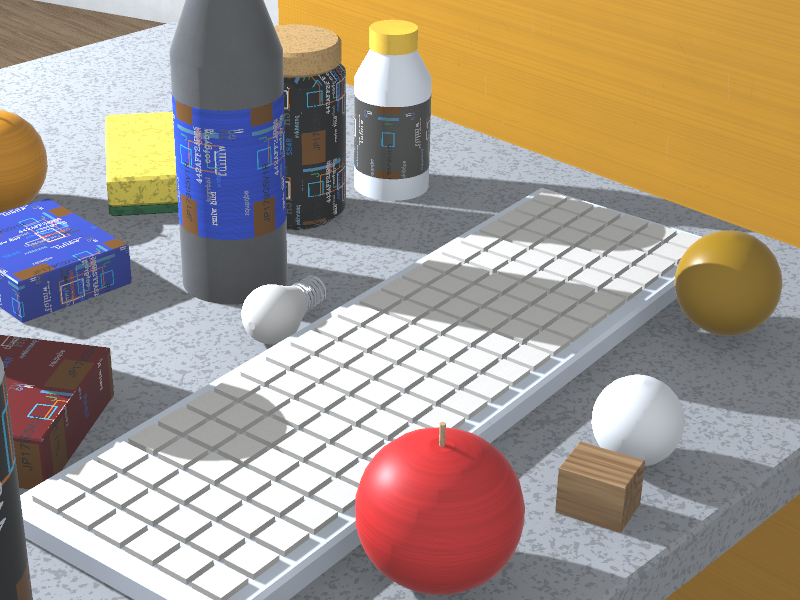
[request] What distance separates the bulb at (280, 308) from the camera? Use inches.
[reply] 31.2 inches.
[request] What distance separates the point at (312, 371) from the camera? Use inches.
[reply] 29.7 inches.
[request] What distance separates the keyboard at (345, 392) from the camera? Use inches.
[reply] 29.1 inches.
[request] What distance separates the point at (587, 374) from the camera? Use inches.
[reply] 31.0 inches.
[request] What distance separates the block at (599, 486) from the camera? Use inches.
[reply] 26.1 inches.
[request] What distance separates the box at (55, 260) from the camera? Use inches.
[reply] 33.0 inches.
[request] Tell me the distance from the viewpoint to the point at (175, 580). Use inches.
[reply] That's 24.2 inches.
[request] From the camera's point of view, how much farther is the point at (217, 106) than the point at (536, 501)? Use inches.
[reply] Something like 4.1 inches.
